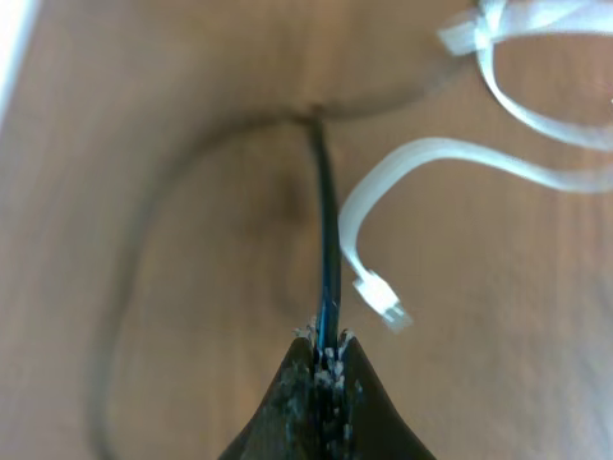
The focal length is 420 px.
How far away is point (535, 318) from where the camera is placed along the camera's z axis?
0.649 ft

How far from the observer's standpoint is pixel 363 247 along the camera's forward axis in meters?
0.238

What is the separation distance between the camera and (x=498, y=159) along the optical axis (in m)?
0.217

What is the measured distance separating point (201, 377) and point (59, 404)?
0.419ft

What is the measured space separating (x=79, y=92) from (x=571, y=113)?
371 mm

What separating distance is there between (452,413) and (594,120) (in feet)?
0.536

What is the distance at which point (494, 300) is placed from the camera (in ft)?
0.677

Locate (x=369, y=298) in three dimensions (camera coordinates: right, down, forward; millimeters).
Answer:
(36, 38, 232)

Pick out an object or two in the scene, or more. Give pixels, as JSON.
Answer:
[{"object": "white strand", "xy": [399, 166]}]

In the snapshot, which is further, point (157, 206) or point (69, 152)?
point (69, 152)

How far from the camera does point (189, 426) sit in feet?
0.859

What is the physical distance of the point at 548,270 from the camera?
199 millimetres

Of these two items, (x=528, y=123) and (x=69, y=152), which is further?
(x=69, y=152)

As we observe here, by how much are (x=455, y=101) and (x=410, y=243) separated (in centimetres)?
8.5

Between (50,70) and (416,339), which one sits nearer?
(416,339)

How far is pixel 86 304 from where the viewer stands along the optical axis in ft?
1.033

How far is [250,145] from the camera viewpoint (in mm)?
282

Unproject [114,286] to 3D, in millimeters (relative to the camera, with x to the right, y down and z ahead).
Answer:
(-140, 42, 307)
